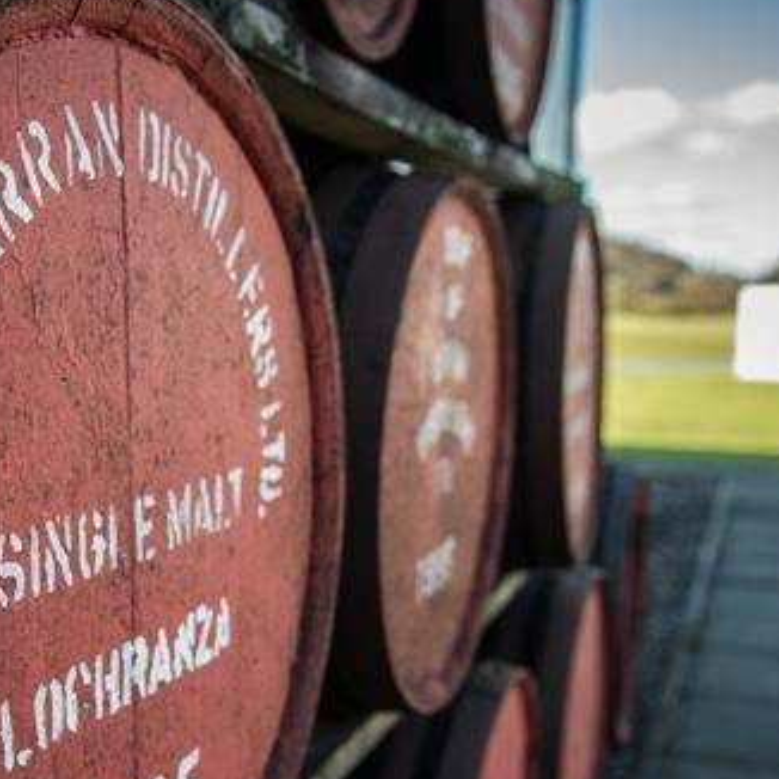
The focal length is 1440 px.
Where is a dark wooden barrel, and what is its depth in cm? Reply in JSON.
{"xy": [416, 428], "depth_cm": 164.0}
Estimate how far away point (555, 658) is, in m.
2.45
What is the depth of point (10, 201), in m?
1.01
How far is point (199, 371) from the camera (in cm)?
121.2
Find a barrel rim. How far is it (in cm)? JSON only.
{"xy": [371, 328], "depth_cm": 150.5}
